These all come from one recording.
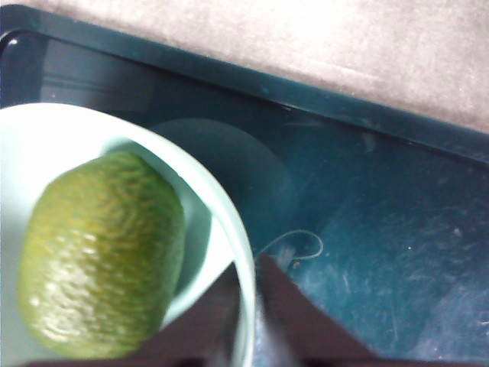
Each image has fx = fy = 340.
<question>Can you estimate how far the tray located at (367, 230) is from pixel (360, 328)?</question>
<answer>approximately 42 mm</answer>
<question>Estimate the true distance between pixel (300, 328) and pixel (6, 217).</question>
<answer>approximately 116 mm</answer>
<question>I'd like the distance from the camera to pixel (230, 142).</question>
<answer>approximately 142 mm</answer>
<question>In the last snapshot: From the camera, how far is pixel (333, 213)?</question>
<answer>approximately 139 mm</answer>
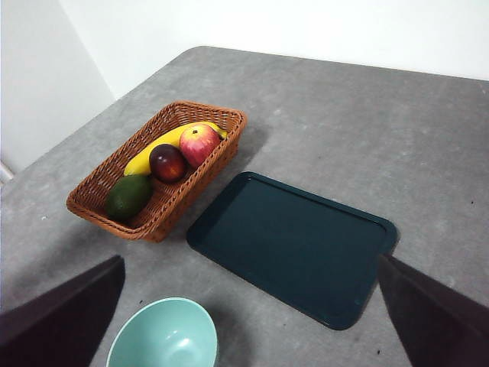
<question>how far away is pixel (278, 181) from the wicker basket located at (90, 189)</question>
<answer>approximately 317 mm</answer>
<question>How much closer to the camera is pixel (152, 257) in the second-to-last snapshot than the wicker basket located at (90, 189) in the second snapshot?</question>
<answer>474 mm</answer>
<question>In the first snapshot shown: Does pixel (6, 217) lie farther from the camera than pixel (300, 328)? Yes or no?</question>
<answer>yes</answer>
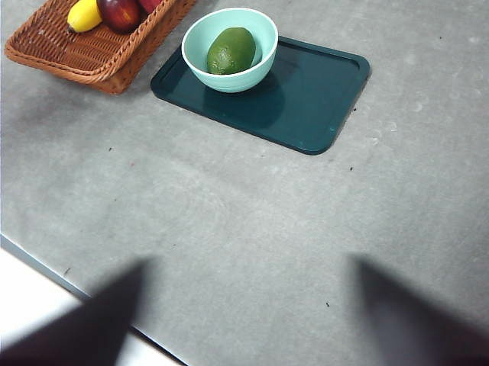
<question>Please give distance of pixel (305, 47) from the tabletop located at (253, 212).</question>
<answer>approximately 260 mm</answer>
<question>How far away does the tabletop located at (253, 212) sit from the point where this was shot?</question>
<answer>approximately 380 mm</answer>
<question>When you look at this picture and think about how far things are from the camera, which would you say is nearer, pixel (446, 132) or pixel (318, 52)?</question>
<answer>pixel (446, 132)</answer>
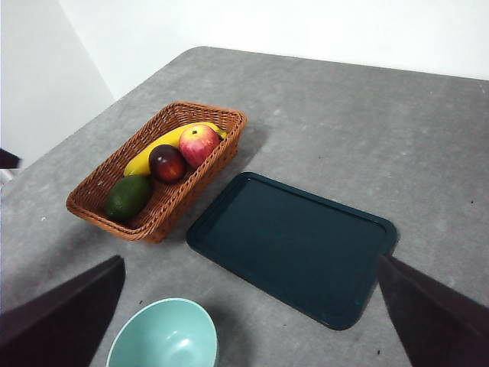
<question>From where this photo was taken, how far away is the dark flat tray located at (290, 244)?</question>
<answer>approximately 479 mm</answer>
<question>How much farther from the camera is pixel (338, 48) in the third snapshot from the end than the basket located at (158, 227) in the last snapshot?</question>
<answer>294 mm</answer>
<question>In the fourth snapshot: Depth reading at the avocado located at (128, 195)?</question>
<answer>approximately 555 mm</answer>
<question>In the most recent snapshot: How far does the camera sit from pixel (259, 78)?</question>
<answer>approximately 823 mm</answer>
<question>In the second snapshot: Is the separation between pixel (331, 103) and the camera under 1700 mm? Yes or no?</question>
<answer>yes</answer>
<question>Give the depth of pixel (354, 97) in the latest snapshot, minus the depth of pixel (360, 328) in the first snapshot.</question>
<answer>547 mm</answer>
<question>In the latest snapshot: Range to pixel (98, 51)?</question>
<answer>approximately 1317 mm</answer>
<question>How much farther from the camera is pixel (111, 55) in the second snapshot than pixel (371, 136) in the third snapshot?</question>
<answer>865 mm</answer>
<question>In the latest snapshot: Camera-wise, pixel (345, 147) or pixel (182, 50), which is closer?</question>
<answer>pixel (345, 147)</answer>
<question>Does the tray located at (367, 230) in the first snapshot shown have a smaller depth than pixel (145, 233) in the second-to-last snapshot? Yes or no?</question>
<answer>yes</answer>
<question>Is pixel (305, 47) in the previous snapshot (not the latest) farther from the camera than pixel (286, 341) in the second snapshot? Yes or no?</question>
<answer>yes</answer>
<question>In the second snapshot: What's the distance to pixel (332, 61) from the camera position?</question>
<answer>approximately 809 mm</answer>
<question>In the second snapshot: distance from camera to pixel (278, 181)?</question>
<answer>approximately 573 mm</answer>
